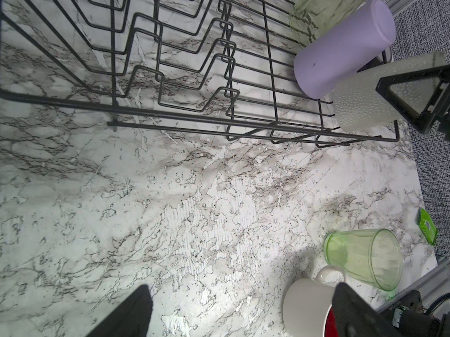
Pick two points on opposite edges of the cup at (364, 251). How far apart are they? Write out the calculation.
True span: about 7.6 cm
Edges: (354, 278), (374, 229)
Span in the image = sqrt((374 - 354)^2 + (278 - 229)^2) = 53 px
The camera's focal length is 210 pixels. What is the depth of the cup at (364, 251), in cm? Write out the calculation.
Distance from the camera = focal length * true span / span in the image = 210 * 7.6 / 53 = 30.1 cm
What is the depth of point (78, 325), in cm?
20.3
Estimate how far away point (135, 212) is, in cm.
24.0
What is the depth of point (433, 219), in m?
0.606
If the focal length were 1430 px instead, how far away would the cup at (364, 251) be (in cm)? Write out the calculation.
Distance from the camera = focal length * true span / span in the image = 1430 * 7.6 / 53 = 205.1 cm
